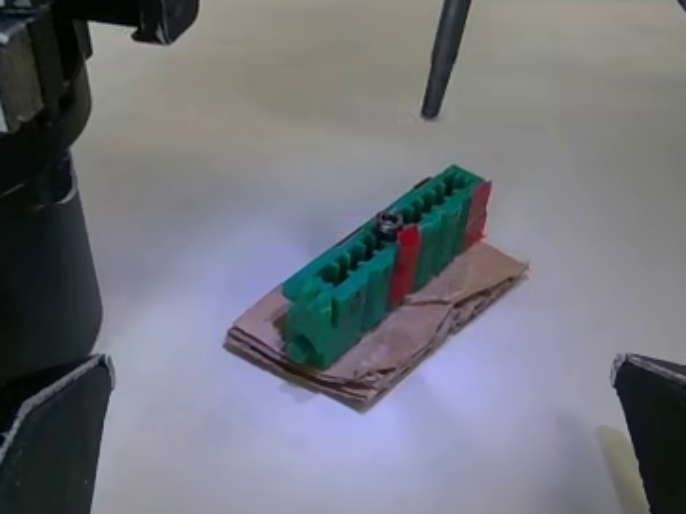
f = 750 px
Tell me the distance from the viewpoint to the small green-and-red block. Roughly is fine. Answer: Close to 0.12 m.
